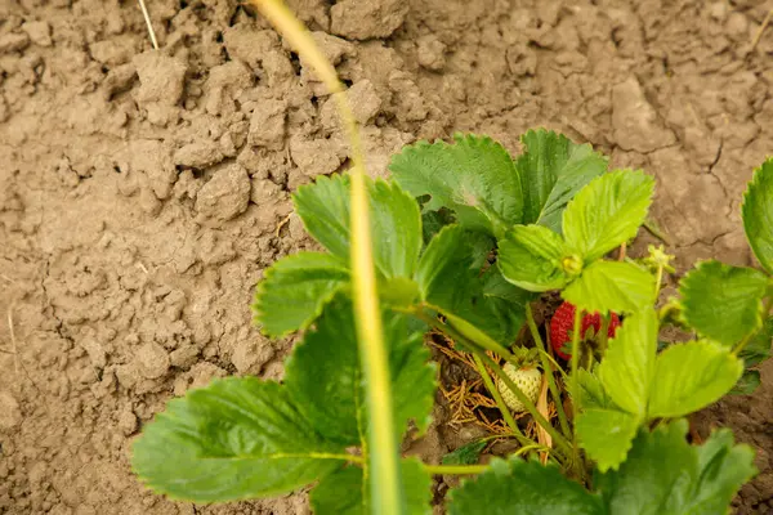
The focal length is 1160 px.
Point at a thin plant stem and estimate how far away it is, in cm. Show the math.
Pixel: (576, 385)
Edges: (576, 308), (581, 474)
Span in the image = sqrt((581 - 576)^2 + (474 - 308)^2) = 166 px
Actual span ≈ 6.6 cm
Distance = focal length * actual span / span in the image = 1160 * 6.6 / 166 = 46.1 cm
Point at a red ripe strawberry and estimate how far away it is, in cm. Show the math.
Pixel: (568, 325)
Edges: (550, 334), (619, 318)
Span in the image = sqrt((619 - 550)^2 + (334 - 318)^2) = 71 px
Actual span ≈ 3.0 cm
Distance = focal length * actual span / span in the image = 1160 * 3.0 / 71 = 49.0 cm
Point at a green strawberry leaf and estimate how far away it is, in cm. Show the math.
Pixel: (281, 416)
Edges: (142, 480), (428, 352)
Span in the image = sqrt((428 - 142)^2 + (480 - 352)^2) = 313 px
Actual span ≈ 11.1 cm
Distance = focal length * actual span / span in the image = 1160 * 11.1 / 313 = 41.1 cm
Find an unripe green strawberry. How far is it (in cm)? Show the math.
Pixel: (523, 384)
Edges: (508, 406), (532, 365)
Span in the image = sqrt((532 - 508)^2 + (406 - 365)^2) = 48 px
Actual span ≈ 2.0 cm
Distance = focal length * actual span / span in the image = 1160 * 2.0 / 48 = 48.3 cm
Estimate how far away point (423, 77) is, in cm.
55.8
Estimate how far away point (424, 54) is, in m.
0.559
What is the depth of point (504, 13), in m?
0.596
